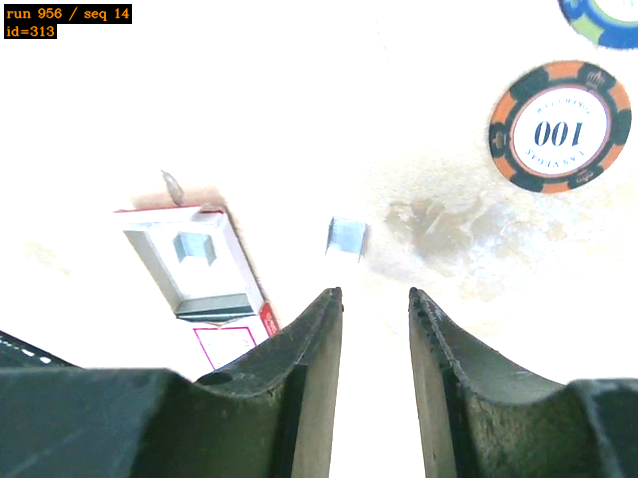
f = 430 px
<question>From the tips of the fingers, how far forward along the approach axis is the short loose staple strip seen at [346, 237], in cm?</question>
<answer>Around 3 cm to go.</answer>
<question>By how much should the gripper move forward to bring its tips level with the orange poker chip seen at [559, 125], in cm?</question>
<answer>About 3 cm.</answer>
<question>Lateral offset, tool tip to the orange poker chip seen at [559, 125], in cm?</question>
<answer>6 cm to the right or so.</answer>
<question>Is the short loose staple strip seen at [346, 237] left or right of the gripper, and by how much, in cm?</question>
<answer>About 1 cm to the left.</answer>
